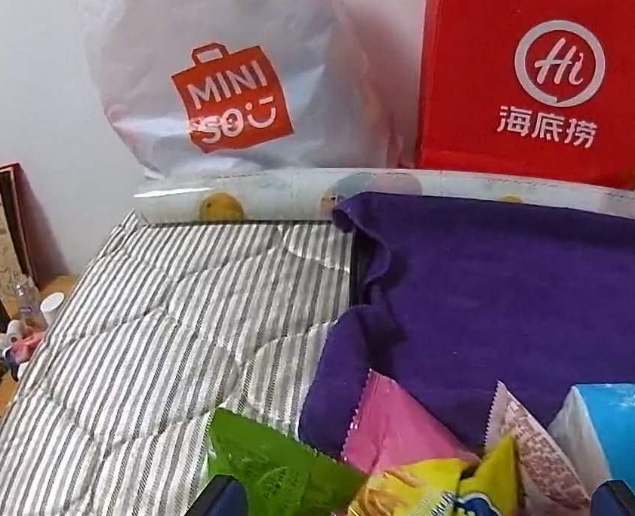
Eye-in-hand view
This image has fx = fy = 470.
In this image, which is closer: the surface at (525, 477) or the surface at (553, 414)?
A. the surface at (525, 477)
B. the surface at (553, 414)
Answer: A. the surface at (525, 477)
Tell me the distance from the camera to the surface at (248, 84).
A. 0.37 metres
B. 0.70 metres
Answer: A. 0.37 metres
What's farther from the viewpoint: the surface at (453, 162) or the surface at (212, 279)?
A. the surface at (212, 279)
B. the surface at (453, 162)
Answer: B. the surface at (453, 162)
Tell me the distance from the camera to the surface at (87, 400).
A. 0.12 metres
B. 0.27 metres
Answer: B. 0.27 metres
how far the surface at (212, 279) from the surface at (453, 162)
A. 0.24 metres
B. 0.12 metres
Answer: A. 0.24 metres
